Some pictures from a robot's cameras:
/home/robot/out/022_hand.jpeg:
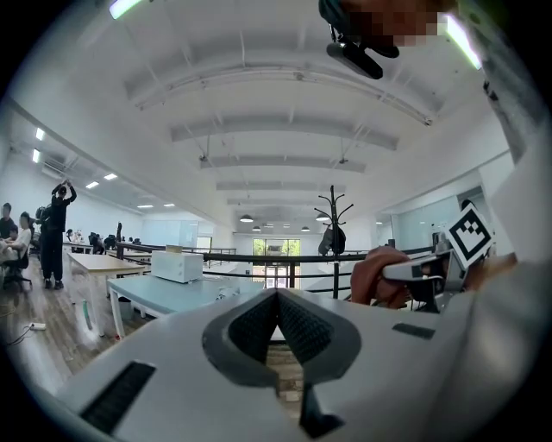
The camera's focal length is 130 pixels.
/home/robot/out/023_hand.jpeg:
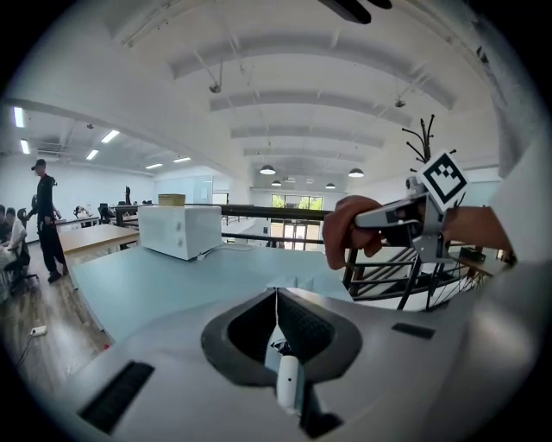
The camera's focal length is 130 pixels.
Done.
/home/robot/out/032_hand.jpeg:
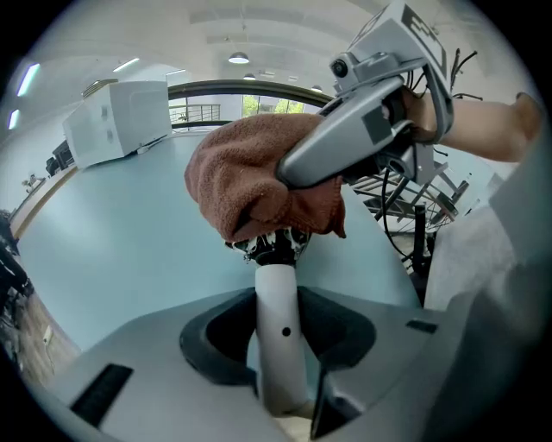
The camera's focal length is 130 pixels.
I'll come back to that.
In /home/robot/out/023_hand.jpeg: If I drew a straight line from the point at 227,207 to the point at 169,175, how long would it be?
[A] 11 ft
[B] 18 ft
B
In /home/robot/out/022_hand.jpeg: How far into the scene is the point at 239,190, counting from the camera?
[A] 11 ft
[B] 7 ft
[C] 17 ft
C
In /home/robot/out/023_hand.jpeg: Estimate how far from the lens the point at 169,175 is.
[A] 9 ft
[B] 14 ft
B
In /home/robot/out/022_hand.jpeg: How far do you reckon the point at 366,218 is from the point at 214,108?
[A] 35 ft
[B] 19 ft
B
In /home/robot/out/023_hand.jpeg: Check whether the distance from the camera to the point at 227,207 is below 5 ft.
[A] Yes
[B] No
A
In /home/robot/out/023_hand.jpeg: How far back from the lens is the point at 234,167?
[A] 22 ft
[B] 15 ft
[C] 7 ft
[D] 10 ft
B
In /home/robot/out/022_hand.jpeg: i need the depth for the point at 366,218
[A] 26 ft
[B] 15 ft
B
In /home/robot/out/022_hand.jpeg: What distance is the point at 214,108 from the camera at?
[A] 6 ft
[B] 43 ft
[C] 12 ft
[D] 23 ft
A
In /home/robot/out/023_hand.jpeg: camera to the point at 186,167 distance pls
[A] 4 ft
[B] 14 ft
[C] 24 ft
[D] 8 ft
B
